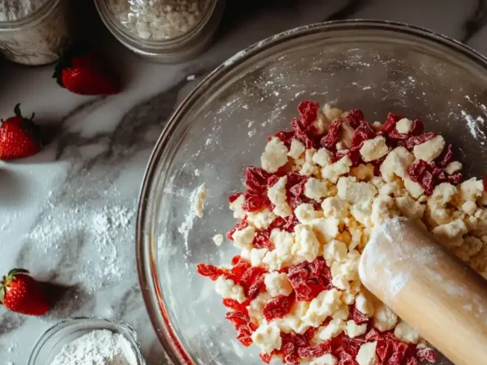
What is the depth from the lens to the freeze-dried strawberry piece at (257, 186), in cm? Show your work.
Edge pixels: (258, 167), (255, 211)
Physical size across the view ≈ 2.6 cm
Apparent size = √((258 − 255)² + (211 − 167)²) = 44 px
Focal length ≈ 1010 px
Depth = focal length × physical size / apparent size = 1010 × 2.6 / 44 = 59.7 cm
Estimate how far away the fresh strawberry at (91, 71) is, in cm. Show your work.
Edge pixels: (52, 77), (119, 77)
Physical size across the view ≈ 4.1 cm
Apparent size = 119 − 52 = 67 px
Depth = focal length × physical size / apparent size = 1010 × 4.1 / 67 = 61.8 cm
